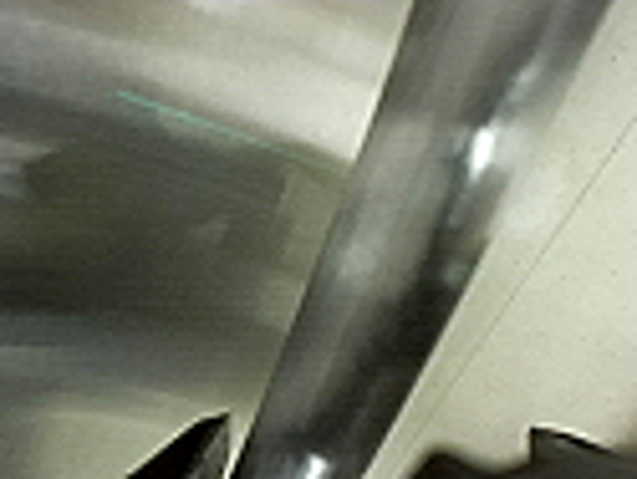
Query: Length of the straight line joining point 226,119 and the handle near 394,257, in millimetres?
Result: 99 millimetres
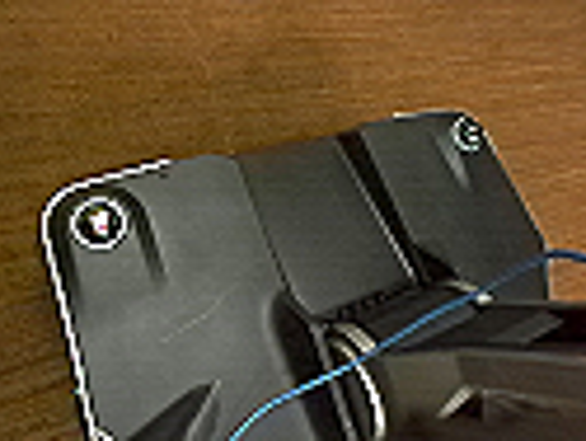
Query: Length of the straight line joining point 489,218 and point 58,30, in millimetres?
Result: 813 millimetres
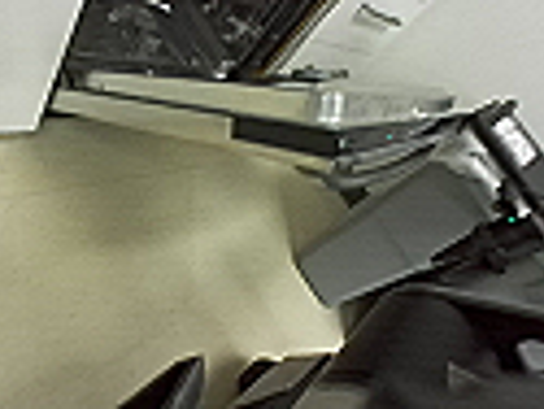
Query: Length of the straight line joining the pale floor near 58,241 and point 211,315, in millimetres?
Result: 387 millimetres
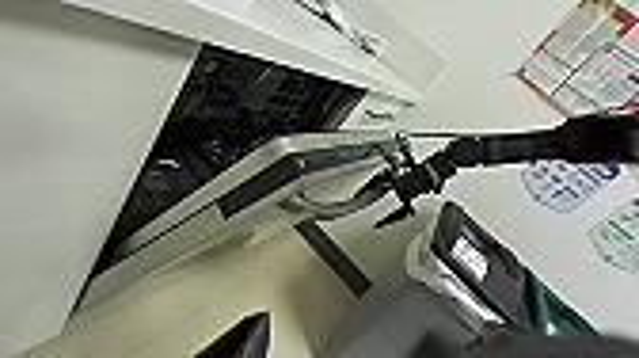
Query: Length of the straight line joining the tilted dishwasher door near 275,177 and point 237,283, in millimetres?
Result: 967 millimetres
